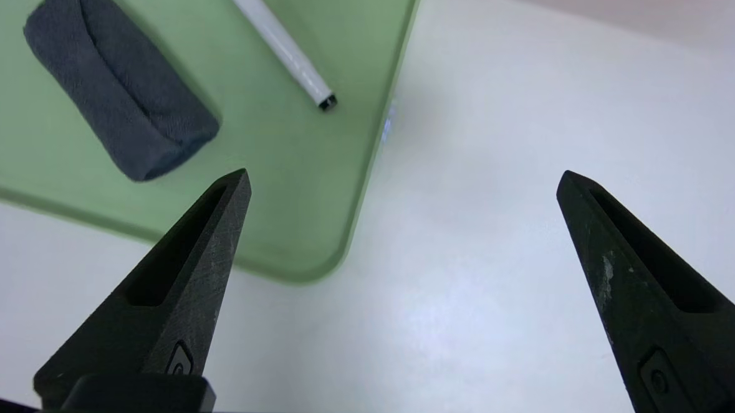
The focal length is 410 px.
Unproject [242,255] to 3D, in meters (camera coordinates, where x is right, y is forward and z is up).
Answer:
(-0.086, 0.279, -0.033)

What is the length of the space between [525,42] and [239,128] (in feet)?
0.664

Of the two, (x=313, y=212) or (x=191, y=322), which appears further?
(x=313, y=212)

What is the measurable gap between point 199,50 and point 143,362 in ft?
0.847

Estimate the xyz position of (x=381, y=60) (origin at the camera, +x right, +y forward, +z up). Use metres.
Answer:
(0.009, 0.269, 0.098)

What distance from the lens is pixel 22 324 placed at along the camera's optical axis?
28.7 centimetres

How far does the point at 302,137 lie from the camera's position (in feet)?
0.897

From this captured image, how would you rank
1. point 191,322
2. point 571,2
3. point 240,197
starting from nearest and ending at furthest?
1. point 191,322
2. point 240,197
3. point 571,2

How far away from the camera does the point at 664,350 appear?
7.2 cm

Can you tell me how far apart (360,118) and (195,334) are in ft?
0.690

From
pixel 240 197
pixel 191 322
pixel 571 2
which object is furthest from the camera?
pixel 571 2

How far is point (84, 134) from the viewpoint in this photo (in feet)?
0.907

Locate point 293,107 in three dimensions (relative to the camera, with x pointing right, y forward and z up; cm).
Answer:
(-5.0, 27.2, 6.7)

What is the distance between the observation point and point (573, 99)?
27.2cm

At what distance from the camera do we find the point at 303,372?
0.935 ft

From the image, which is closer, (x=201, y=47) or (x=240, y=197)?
(x=240, y=197)

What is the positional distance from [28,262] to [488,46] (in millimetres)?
354

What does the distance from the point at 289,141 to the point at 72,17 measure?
14.1 centimetres

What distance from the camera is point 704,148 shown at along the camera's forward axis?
27.2cm

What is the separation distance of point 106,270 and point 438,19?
28.8 centimetres

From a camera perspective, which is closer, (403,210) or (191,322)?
(191,322)

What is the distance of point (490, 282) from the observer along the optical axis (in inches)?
10.98

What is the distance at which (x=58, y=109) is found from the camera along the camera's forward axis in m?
0.276
